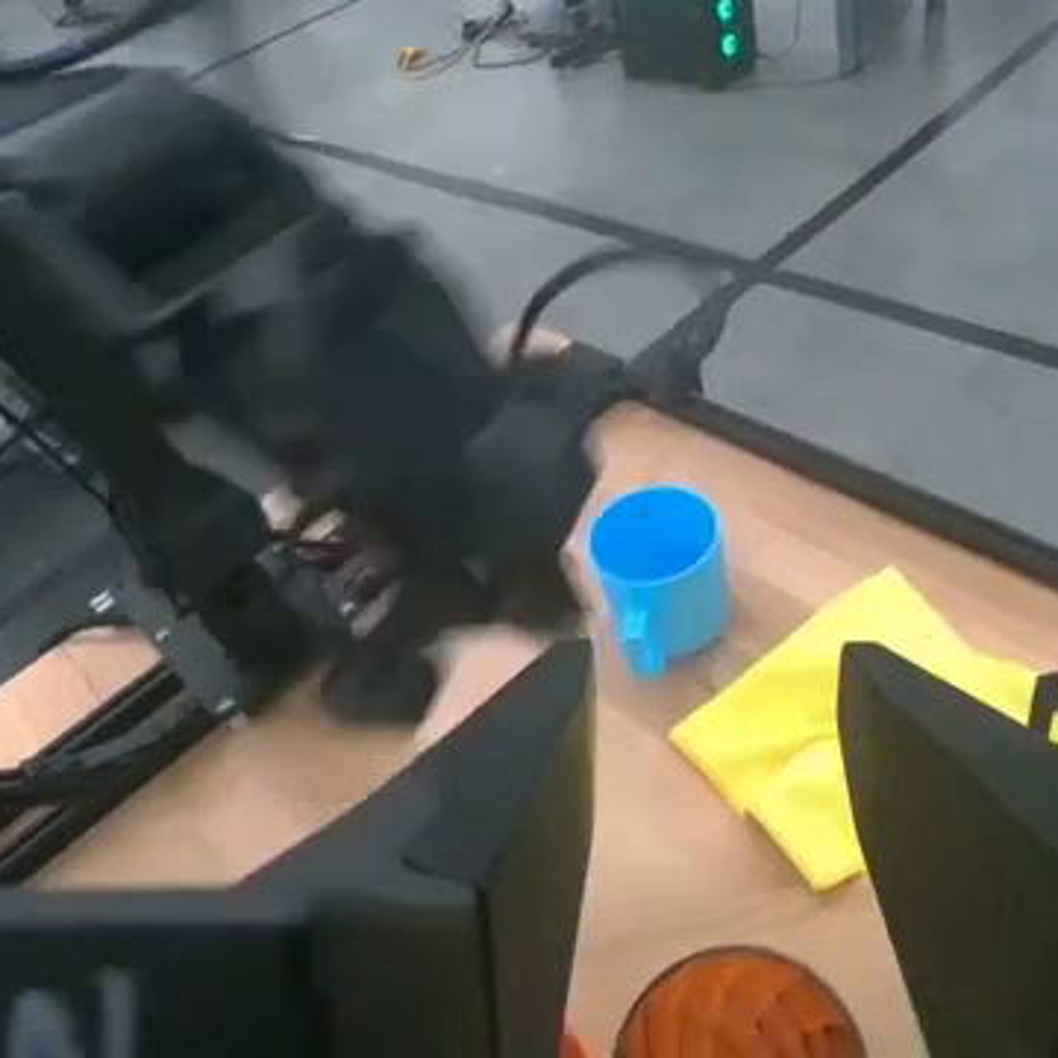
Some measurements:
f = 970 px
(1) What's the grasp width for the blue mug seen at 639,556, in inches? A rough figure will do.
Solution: 3
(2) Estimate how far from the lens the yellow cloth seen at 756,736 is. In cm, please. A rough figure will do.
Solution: 58
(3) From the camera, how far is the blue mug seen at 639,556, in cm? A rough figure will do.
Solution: 67
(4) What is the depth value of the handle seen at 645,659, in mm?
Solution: 623
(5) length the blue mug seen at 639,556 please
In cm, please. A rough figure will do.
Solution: 11
